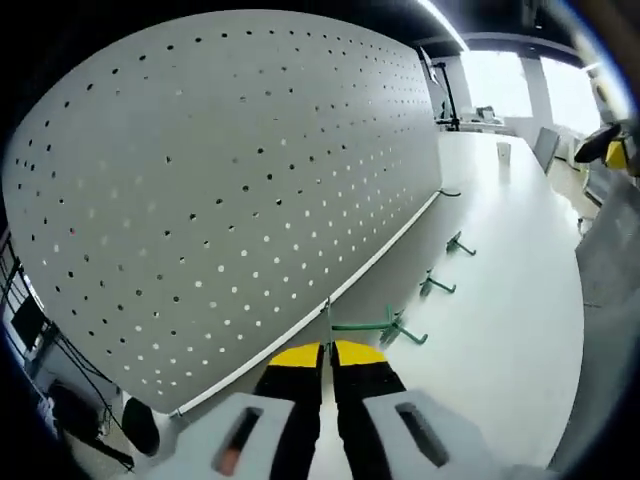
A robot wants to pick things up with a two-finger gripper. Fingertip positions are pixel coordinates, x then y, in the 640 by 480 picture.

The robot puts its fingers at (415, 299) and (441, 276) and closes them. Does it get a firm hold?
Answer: Yes

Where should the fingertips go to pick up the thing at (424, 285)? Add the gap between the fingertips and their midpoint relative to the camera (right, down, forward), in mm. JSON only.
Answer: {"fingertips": [[411, 294], [440, 276]], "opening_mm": 51, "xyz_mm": [133, 53, 246]}

